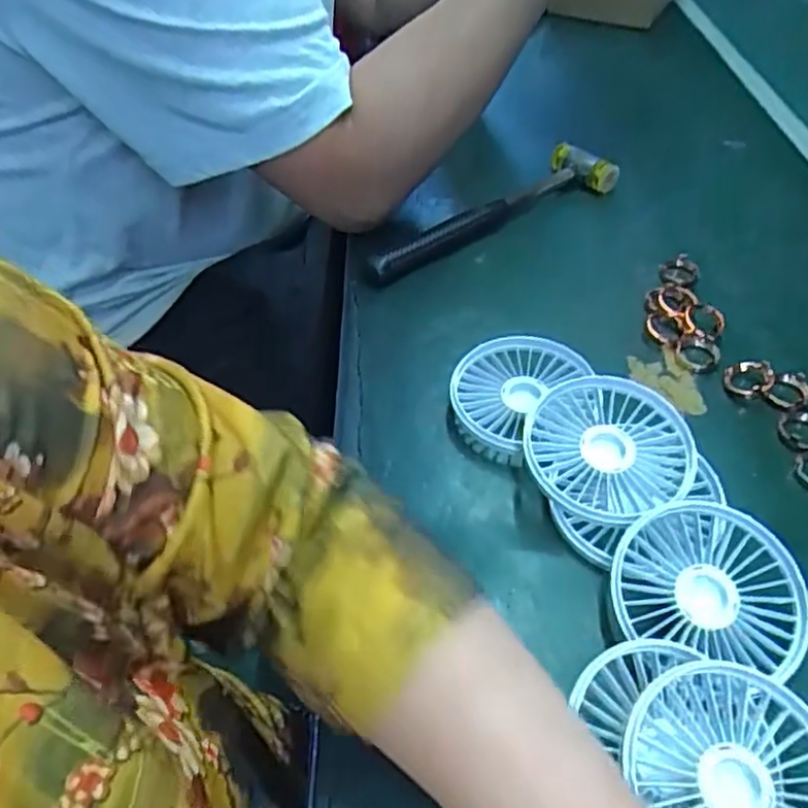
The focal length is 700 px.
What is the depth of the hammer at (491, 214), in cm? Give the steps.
Opposite edges: (365, 267), (613, 163)
Actual size across the line of sight ≈ 22.3 cm
Size in pixels = √((613 − 365)² + (267 − 163)²) = 269 px
Depth = focal length × actual size ÷ size in pixels = 700 × 22.3 ÷ 269 = 58.0 cm
